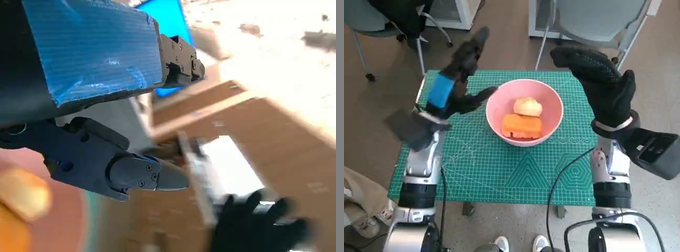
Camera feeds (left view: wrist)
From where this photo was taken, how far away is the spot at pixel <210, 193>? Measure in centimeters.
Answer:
Its depth is about 242.8 centimeters.
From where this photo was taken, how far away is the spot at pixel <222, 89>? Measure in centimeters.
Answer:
About 454.3 centimeters from the camera.
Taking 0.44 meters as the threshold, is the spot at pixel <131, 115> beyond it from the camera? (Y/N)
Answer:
Y
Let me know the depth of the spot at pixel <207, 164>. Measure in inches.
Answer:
Roughly 111.6 inches from the viewpoint.
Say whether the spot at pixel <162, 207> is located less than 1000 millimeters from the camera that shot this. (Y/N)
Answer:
N
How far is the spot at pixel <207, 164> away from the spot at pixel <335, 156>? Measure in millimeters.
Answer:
roughly 1446 millimeters
